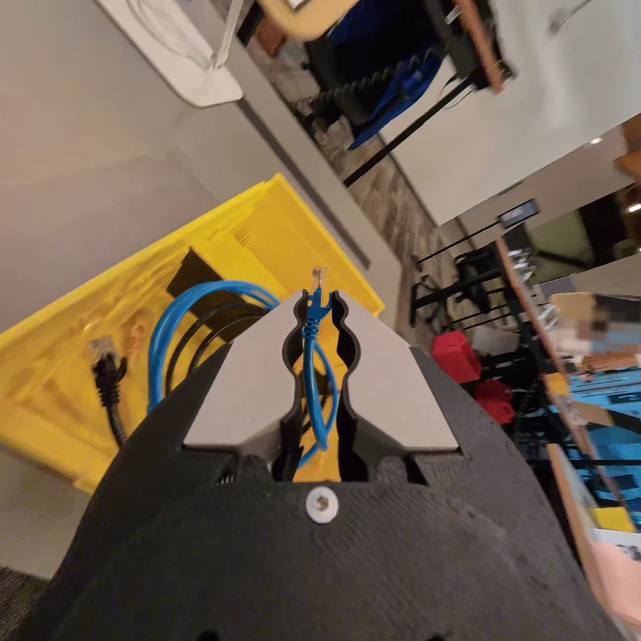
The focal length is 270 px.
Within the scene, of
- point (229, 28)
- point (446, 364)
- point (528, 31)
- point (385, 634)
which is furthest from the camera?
point (528, 31)

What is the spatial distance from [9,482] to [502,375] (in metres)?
3.561

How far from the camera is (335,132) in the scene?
109.54 inches

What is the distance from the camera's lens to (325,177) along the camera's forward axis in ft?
2.034

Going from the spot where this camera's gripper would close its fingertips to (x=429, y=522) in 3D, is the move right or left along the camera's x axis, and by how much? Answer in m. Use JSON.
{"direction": "right", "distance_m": 0.019}

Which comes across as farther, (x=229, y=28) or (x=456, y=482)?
(x=229, y=28)

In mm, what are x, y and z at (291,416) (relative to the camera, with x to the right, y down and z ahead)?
(-8, 25, 71)

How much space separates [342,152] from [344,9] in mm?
2778

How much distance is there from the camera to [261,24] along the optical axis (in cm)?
210.5

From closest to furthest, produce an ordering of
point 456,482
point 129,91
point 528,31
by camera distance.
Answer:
point 456,482
point 129,91
point 528,31

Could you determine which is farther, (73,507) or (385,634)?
(73,507)

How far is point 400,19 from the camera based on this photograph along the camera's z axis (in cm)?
153.6

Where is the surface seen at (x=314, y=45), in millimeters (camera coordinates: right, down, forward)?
(-33, -1473, 1443)

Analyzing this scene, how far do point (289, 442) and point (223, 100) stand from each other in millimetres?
557

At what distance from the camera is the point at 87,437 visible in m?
0.190

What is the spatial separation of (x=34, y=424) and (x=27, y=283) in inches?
4.57

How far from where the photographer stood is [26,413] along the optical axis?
14.2 cm

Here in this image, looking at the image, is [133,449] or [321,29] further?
[321,29]

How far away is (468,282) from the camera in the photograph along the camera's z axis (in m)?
2.281

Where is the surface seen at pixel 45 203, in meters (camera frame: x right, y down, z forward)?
(-0.226, -0.096, 0.221)

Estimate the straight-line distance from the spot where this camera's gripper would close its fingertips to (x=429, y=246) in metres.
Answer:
4.312

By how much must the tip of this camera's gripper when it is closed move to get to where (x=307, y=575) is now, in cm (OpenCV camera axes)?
(-0.2, 5.4, -11.1)

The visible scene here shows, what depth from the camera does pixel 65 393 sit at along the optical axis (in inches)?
7.48

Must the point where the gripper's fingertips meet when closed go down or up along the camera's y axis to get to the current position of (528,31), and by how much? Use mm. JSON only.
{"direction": "up", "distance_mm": 3168}

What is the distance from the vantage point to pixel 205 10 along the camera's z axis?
1.649ft

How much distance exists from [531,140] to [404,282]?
2.914 m
